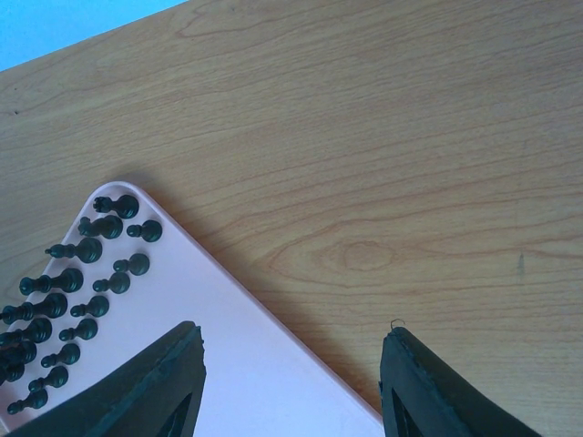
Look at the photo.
### Would you say the spot at (x=539, y=186) is behind the spot at (x=107, y=260), depth-wise, from the camera's view? Answer yes or no.
No

### in the picture how much farther away the spot at (x=338, y=16) is than the spot at (x=463, y=297)
Answer in a sentence.
It's 2.9cm deeper.

### If I drew a straight line from the spot at (x=455, y=183) to the spot at (x=463, y=297), how long would it be? Answer in a sentence.
It's about 6.0cm.

